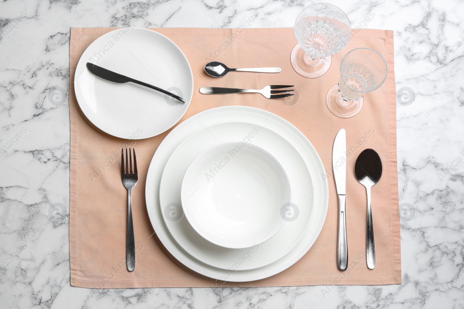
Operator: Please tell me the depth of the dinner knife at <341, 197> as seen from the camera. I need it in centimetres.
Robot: I'd estimate 59.1 cm.
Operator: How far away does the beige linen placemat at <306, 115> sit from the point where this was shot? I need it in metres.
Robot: Maybe 0.614 m.
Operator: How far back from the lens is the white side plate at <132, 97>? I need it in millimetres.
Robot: 596 mm from the camera.
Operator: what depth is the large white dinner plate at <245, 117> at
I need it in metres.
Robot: It's 0.579 m away.
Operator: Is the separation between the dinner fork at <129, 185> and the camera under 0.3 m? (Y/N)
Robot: N.
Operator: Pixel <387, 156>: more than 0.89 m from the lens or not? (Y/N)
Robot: N.
